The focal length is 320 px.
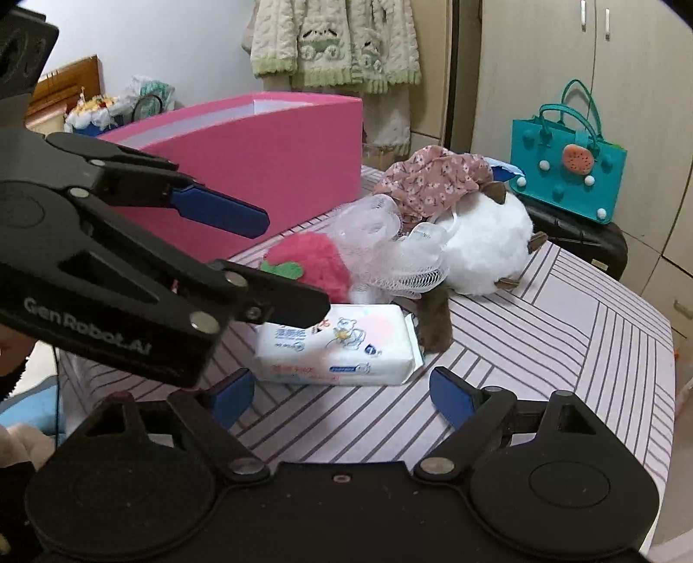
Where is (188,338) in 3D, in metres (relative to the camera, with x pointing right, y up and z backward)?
(-0.034, -0.008, -0.065)

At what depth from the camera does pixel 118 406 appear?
0.239 ft

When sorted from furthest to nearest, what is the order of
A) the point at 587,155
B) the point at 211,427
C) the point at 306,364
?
the point at 587,155
the point at 306,364
the point at 211,427

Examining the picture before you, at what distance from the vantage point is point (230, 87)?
118.3 cm

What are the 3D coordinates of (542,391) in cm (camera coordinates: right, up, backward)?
(11.8, -5.3, -15.7)

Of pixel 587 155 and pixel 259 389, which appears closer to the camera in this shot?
pixel 259 389

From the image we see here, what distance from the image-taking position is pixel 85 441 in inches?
1.99

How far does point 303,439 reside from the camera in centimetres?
14.2

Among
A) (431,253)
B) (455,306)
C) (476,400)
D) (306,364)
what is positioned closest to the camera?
(476,400)

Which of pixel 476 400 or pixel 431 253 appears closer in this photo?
pixel 476 400

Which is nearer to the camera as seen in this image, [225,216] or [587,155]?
[225,216]

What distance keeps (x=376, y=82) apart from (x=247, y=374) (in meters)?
1.08

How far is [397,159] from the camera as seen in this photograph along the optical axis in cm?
118.7

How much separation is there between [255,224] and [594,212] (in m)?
0.79

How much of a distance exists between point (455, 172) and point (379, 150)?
1.07 metres

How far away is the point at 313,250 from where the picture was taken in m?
0.17

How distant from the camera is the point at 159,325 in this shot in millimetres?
61

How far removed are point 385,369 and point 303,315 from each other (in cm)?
5.4

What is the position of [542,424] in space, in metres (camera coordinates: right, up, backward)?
(0.051, -0.031, -0.065)

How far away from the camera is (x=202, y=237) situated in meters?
0.23

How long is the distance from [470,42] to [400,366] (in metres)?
1.26

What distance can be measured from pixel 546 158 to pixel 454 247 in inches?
26.42

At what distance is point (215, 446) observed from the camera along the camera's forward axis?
0.06m
